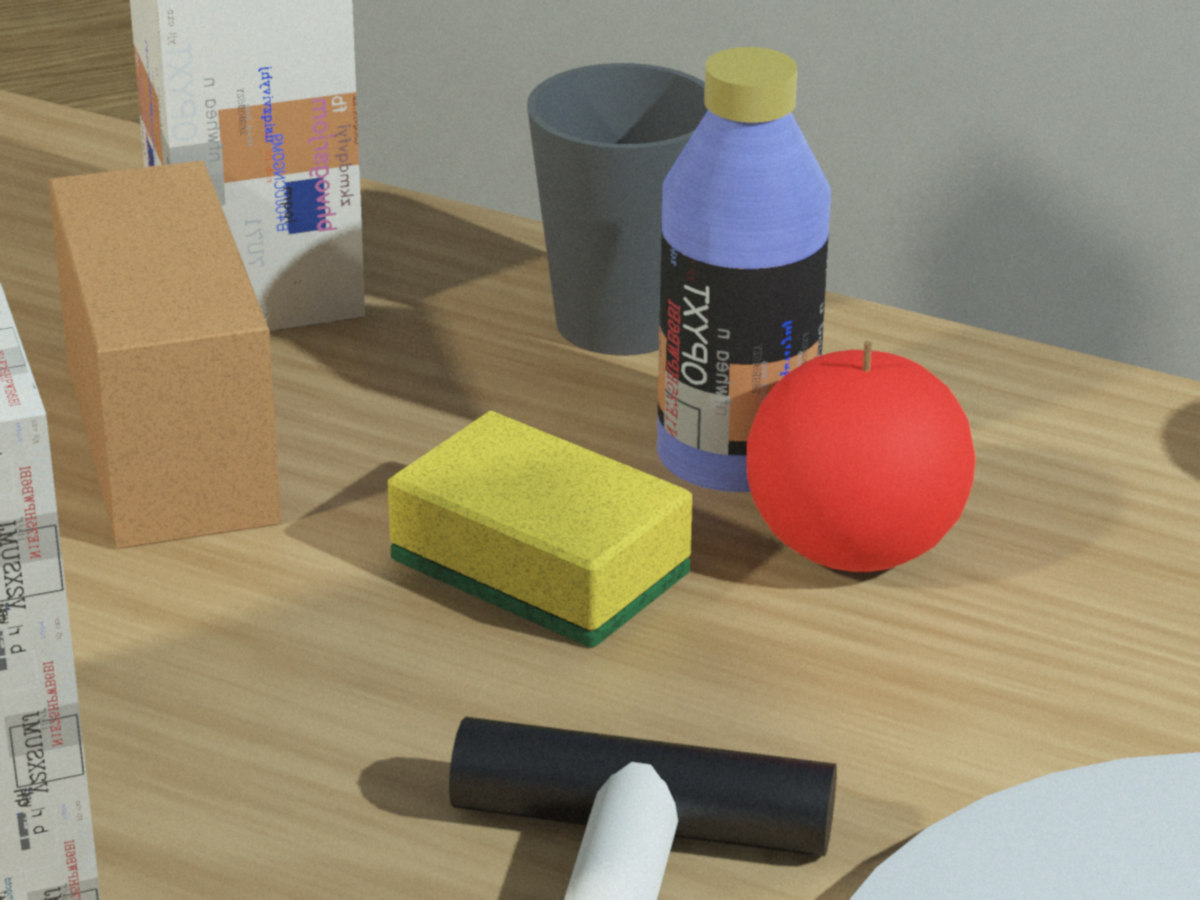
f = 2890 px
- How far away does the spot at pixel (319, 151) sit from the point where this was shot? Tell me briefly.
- The depth is 105.6 centimetres.
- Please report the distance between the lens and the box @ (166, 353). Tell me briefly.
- The box @ (166, 353) sits about 93.3 centimetres away.
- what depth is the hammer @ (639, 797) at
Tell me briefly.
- It's roughly 81.9 centimetres from the lens.
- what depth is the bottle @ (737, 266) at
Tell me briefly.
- Close to 95.2 centimetres.
